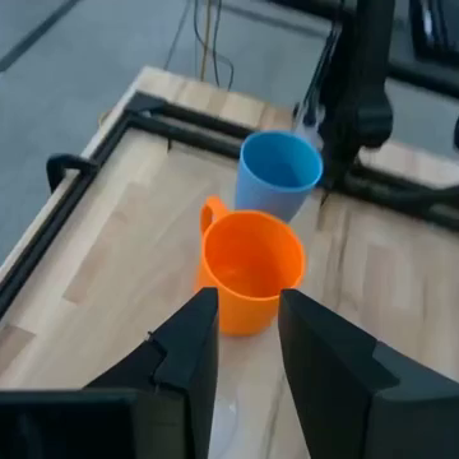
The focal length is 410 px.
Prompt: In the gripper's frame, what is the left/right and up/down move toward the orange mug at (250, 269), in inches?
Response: right: 1 inch and down: 6 inches

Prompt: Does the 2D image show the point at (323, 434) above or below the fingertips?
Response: below

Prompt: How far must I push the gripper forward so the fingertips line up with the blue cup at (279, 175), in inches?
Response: 13 inches

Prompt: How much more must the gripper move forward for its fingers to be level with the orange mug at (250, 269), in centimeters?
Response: 36 centimeters

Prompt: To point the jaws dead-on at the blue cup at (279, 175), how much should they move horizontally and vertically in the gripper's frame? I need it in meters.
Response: right: 0.06 meters, down: 0.04 meters

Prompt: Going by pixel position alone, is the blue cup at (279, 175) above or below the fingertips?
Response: above

